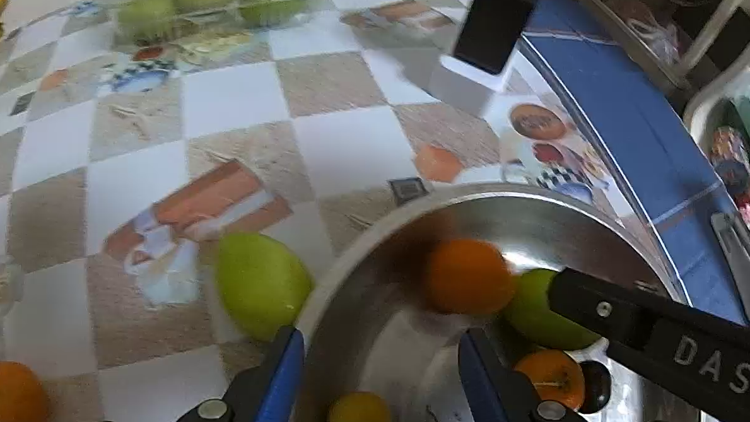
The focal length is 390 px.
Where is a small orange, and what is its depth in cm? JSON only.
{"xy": [470, 277], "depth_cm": 15.6}
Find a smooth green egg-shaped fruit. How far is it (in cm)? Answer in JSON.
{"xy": [263, 283], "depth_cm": 14.3}
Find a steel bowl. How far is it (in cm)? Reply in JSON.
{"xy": [368, 328], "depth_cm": 17.0}
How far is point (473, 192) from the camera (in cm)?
18.3
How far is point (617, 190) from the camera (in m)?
0.25
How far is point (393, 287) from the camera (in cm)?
17.7
